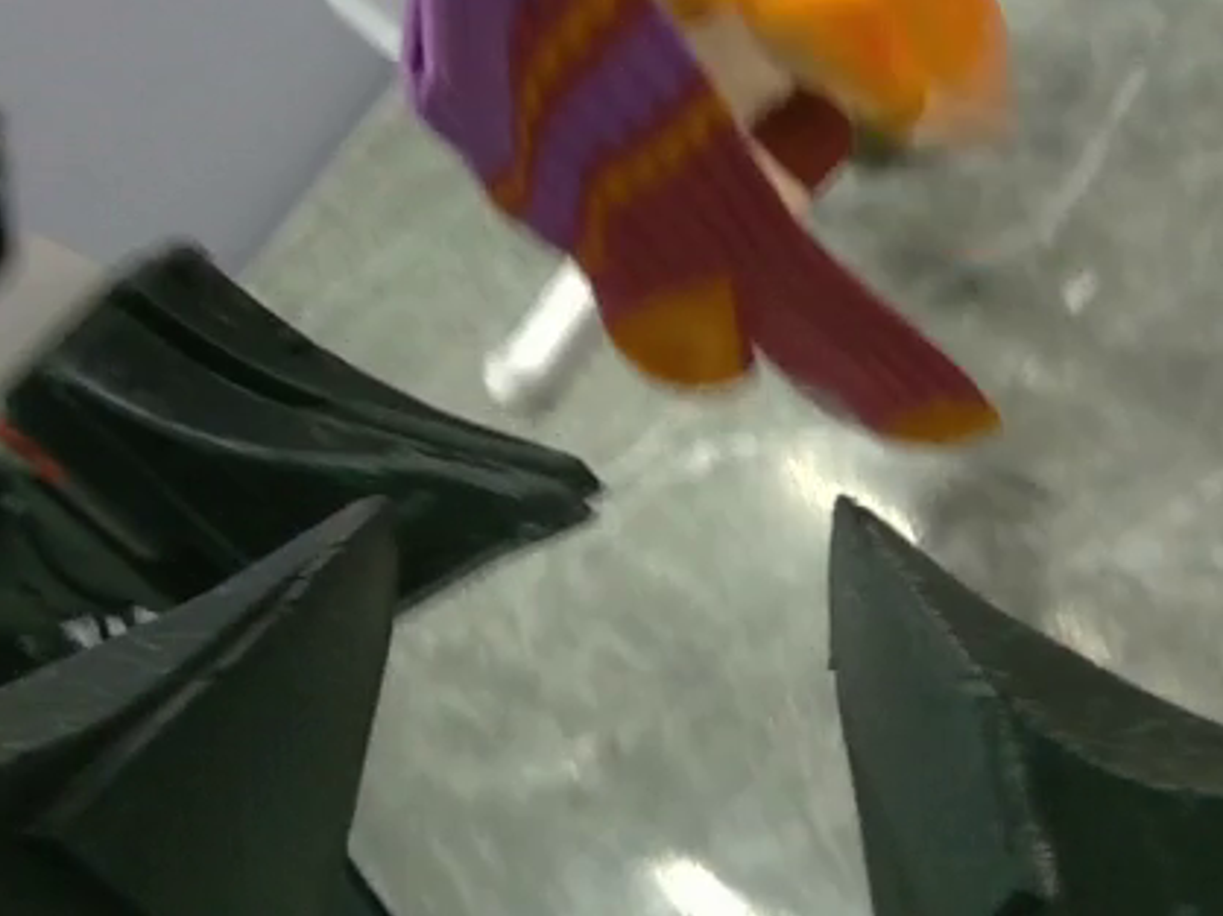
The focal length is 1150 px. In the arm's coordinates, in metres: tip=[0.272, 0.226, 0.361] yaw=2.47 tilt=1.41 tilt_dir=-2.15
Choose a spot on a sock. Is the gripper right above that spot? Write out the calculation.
Sock: at (551, 68)
Going straight down, the gripper lands at: (1085, 846)
Gap right in the image: about -0.042 m
Gap up in the image: about 0.135 m
Image right, in the arm's axes = (cos(yaw), sin(yaw)) = (cos(2.47), sin(2.47)) = (-0.783, 0.622)
Image up, in the arm's axes = (-sin(yaw), cos(yaw)) = (-0.622, -0.783)
Move = gap right * image right + gap up * image up = -0.042 * (-0.783, 0.622) + 0.135 * (-0.622, -0.783) = (-0.051, -0.132) m
Goal = tip + move = (0.272, 0.226) + (-0.051, -0.132) = (0.221, 0.094) m
Length of the move = sqrt((-0.051)^2 + (-0.132)^2) = 0.142 m
Lined up (within 0.02 m)? 0.142 >= 0.02, so no
